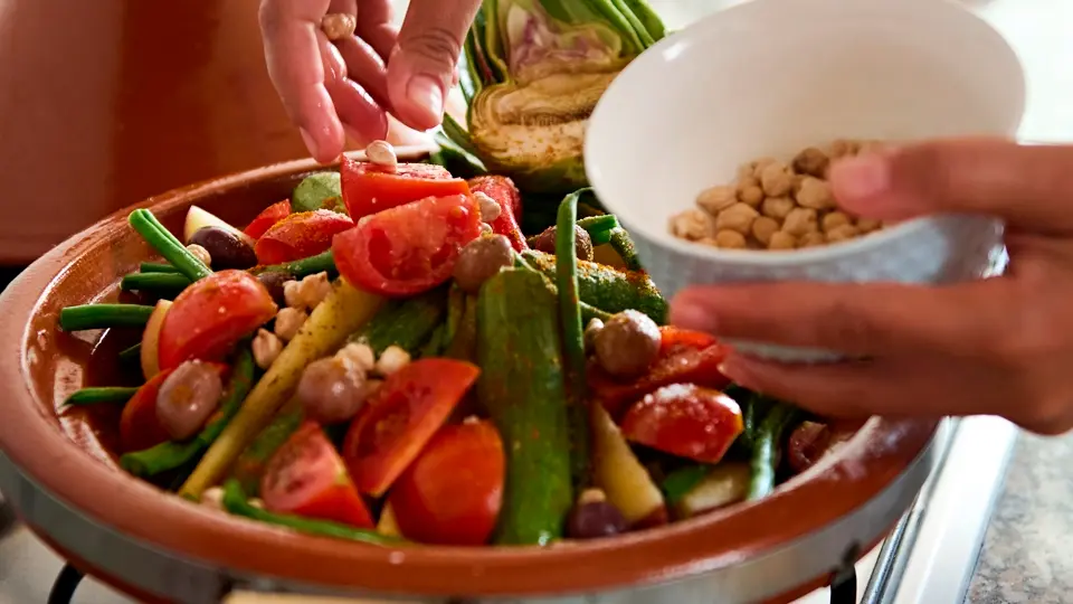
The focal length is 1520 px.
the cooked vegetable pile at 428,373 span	8.9 inches.
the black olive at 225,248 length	0.9 inches.
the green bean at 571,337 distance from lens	17.2 inches.
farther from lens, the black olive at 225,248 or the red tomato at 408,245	The black olive.
